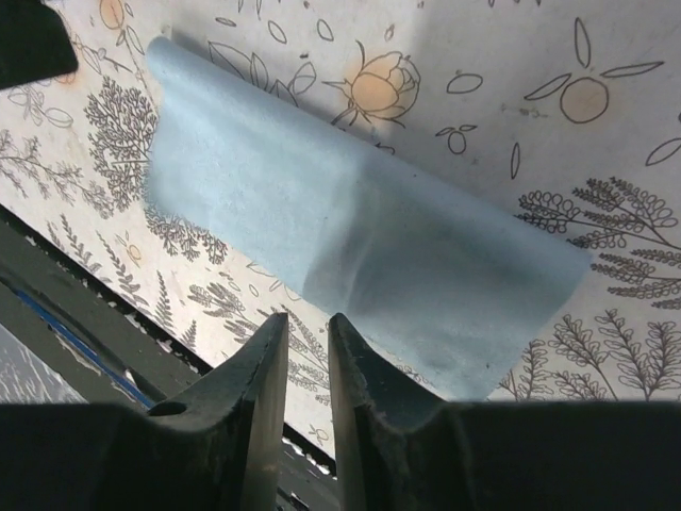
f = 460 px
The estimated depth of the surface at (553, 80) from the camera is ten centimetres.
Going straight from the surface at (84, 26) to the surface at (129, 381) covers twenty centimetres.
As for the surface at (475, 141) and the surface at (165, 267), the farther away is the surface at (165, 267).
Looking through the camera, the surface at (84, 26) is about sixteen centimetres away.
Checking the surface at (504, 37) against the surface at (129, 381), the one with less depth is the surface at (504, 37).
